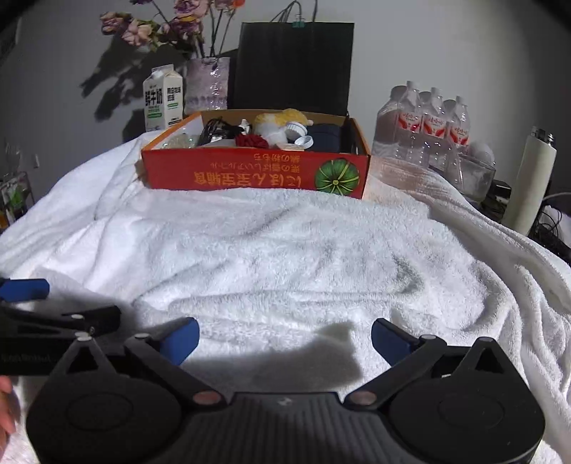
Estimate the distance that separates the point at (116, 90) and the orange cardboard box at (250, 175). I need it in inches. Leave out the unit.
30

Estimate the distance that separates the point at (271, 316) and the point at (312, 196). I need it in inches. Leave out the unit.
8

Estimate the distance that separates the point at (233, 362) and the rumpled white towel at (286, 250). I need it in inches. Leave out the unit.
4

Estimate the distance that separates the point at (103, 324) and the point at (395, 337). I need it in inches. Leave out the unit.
7

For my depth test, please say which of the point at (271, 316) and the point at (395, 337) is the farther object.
point at (271, 316)

